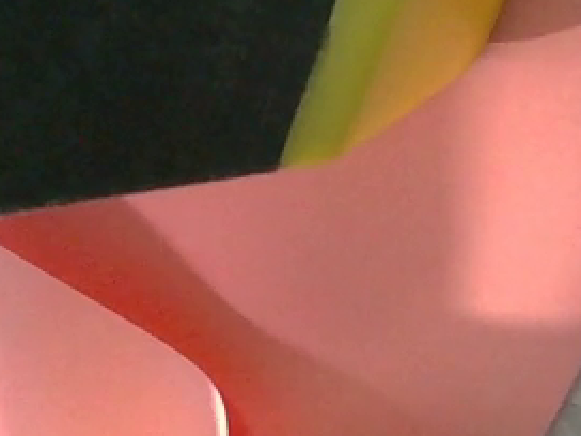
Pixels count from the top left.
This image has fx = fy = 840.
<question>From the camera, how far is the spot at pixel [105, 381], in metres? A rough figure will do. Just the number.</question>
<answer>0.12</answer>
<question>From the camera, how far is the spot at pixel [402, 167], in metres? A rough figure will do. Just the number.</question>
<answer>0.10</answer>
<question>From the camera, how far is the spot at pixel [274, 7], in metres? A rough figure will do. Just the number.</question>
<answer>0.05</answer>
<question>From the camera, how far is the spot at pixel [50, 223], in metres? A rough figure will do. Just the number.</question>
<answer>0.12</answer>
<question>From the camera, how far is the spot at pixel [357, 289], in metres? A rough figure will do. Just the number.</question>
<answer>0.10</answer>
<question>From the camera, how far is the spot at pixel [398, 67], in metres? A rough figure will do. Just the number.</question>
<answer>0.07</answer>
